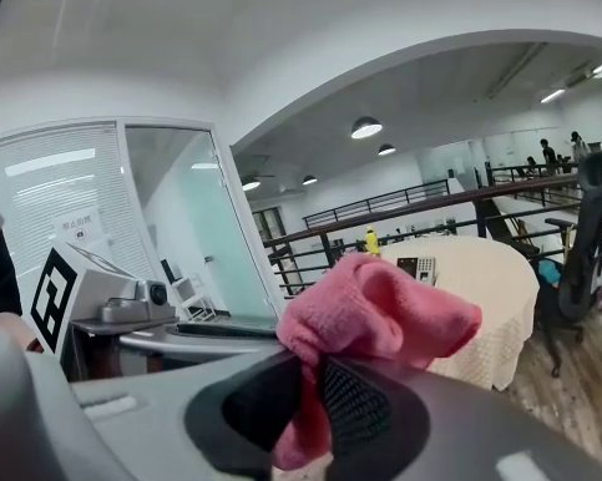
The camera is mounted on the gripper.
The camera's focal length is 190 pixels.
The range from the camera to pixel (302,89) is 5.1 ft.
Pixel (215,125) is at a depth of 6.5 ft.
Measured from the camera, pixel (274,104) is 5.8 ft away.
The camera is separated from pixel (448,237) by 3.6 ft.
